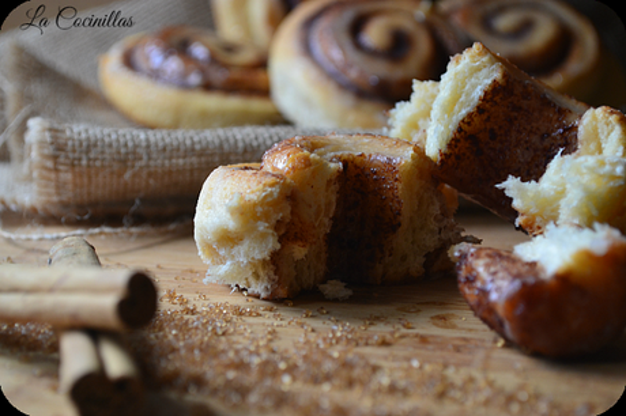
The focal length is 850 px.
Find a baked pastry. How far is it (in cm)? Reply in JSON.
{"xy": [325, 216], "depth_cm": 24.9}
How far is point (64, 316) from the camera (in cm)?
20.8
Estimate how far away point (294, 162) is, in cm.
24.2
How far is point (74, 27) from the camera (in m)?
0.438
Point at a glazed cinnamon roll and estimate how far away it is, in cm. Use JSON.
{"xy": [188, 80], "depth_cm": 36.5}
